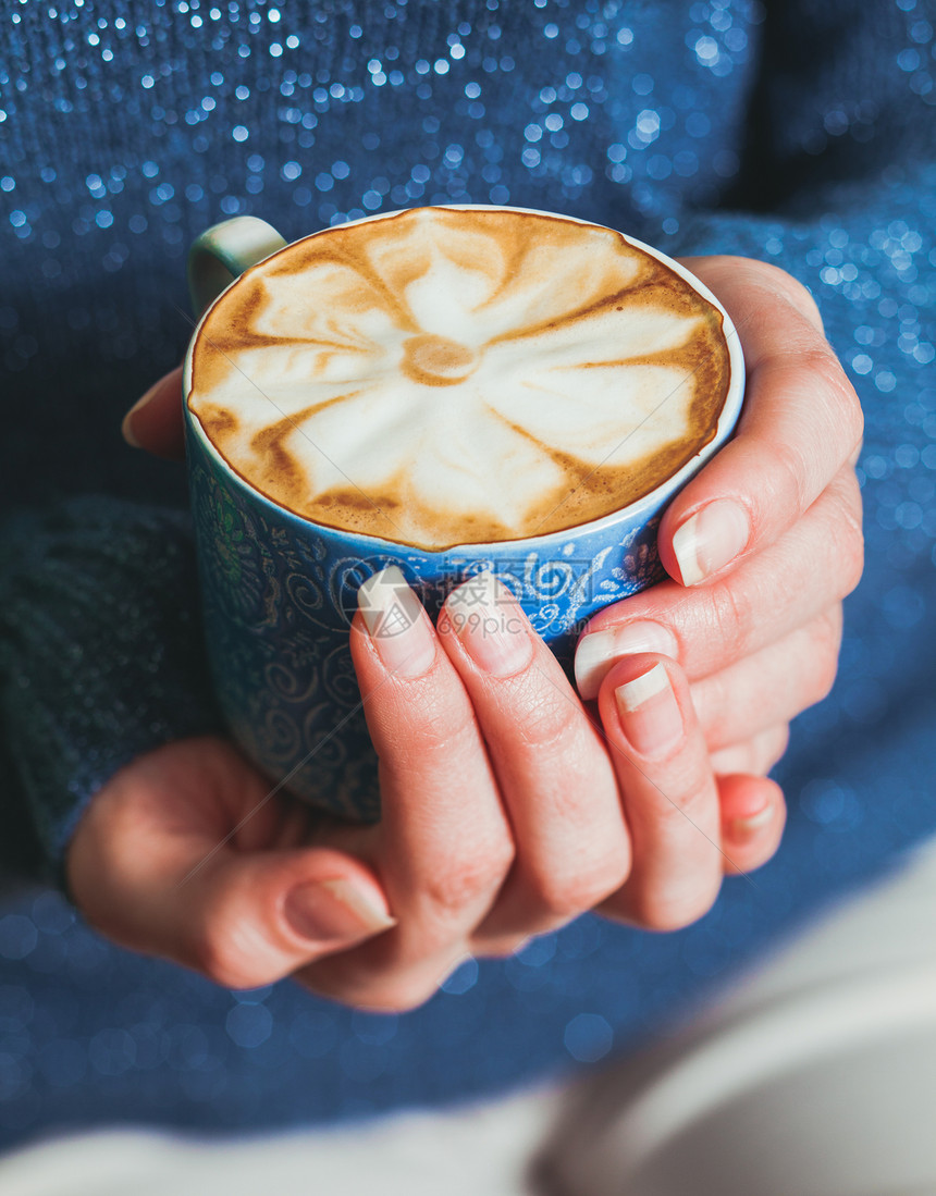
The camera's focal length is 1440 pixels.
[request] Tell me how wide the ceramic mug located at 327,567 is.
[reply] ~8.6 cm.
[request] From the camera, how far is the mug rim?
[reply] ~20.2 cm.
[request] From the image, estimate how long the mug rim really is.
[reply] ~8.2 cm.
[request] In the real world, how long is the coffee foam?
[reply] ~8.4 cm.
